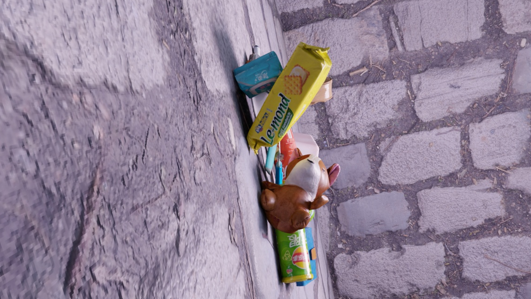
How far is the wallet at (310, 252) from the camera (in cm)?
105.4
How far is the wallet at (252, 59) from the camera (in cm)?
101.8
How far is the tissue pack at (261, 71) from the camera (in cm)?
87.7
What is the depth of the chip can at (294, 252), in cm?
96.9
